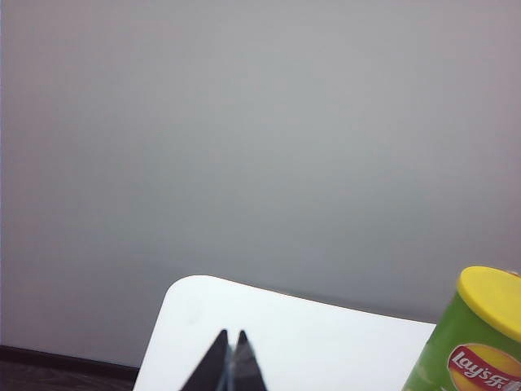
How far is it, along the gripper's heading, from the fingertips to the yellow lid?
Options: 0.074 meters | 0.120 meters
0.120 meters
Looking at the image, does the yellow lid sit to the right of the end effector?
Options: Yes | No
Yes
